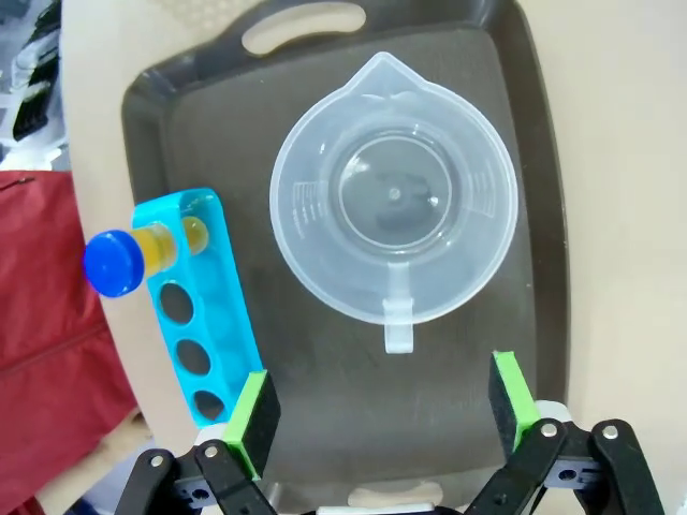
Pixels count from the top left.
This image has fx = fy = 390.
Is the camera closer to pixel (225, 113) than to pixel (317, 486)?

yes

Is the camera closer to the rack located at (199, 306) than to pixel (354, 277)?

no

Is the camera closer to pixel (316, 322) than to pixel (443, 77)?

no

Is the camera closer to pixel (642, 21) than to pixel (48, 167)?

yes

i need the depth for the tray located at (216, 119)
Answer in centimeters.

25.8 centimeters

how far is it the rack located at (199, 306) to the tray located at (216, 119)
Answer in centimeters.

13.4 centimeters

